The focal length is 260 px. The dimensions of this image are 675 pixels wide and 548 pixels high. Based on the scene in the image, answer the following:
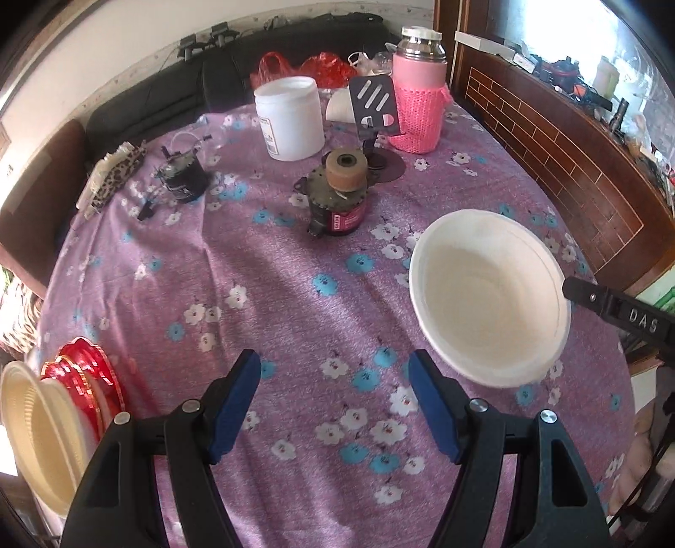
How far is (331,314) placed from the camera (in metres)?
0.224

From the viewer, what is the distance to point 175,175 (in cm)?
27.3

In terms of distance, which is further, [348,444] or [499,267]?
[499,267]

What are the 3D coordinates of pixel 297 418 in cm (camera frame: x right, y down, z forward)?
(-3.1, 10.7, 18.7)

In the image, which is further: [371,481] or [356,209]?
[356,209]

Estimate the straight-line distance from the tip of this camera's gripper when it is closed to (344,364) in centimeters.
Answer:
8.2

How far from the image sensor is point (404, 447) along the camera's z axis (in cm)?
17.0

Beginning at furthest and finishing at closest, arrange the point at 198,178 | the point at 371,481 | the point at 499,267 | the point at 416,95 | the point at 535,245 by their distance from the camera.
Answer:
1. the point at 198,178
2. the point at 416,95
3. the point at 499,267
4. the point at 535,245
5. the point at 371,481

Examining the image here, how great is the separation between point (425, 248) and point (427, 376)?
126 mm

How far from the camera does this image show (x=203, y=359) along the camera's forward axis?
21.1cm

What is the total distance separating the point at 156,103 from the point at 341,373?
1485mm

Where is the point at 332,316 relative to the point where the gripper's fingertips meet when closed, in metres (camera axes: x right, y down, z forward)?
(-0.002, -0.007, 0.093)

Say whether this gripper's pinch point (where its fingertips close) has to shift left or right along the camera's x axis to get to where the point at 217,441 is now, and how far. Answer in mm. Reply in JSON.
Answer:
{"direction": "left", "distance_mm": 34}

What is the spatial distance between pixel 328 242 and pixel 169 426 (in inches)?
8.82

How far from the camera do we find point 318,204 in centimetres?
22.1

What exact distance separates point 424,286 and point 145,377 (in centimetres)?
27.7

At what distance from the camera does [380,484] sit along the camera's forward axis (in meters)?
0.157

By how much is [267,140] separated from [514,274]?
1.119ft

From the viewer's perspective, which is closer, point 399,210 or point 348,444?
point 348,444

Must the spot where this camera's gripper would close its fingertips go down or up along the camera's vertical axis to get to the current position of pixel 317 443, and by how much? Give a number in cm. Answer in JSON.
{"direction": "down", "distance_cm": 9.0}

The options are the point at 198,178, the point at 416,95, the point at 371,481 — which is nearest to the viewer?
the point at 371,481

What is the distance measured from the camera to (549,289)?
174 mm

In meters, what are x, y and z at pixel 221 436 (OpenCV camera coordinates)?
(-0.035, 0.046, 0.064)

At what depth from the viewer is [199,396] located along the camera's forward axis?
0.195m

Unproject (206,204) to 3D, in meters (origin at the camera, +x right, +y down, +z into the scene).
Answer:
(-0.171, -0.107, 0.302)

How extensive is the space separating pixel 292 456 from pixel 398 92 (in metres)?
0.398

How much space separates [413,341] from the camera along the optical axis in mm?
209
